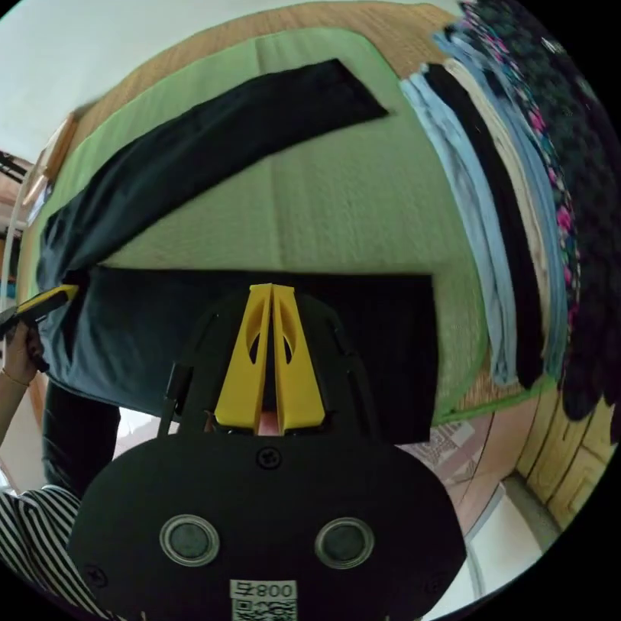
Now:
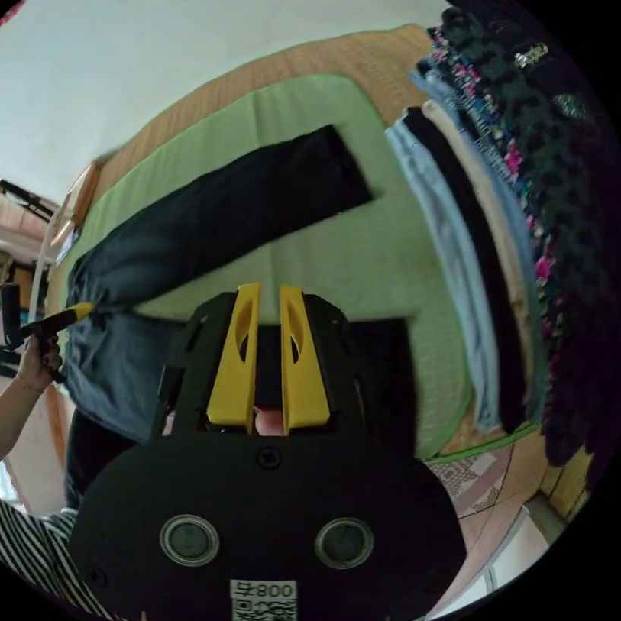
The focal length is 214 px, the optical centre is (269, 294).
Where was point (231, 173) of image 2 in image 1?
[230, 106]
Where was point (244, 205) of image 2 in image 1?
[244, 136]
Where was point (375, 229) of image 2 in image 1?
[392, 168]
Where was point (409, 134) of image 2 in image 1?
[427, 88]
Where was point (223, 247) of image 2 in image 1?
[218, 179]
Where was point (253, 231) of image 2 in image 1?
[255, 162]
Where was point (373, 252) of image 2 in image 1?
[391, 190]
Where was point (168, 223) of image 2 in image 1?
[153, 160]
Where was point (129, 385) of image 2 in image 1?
[105, 344]
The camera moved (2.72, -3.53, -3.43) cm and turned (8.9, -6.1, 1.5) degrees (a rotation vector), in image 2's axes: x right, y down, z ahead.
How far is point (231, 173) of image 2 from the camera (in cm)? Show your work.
In image 1: (230, 106)
Lens distortion: too large to triangulate
Estimated depth ≈ 32.9 cm
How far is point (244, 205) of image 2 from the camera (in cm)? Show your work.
In image 1: (244, 136)
Lens distortion: too large to triangulate
Estimated depth ≈ 30.3 cm
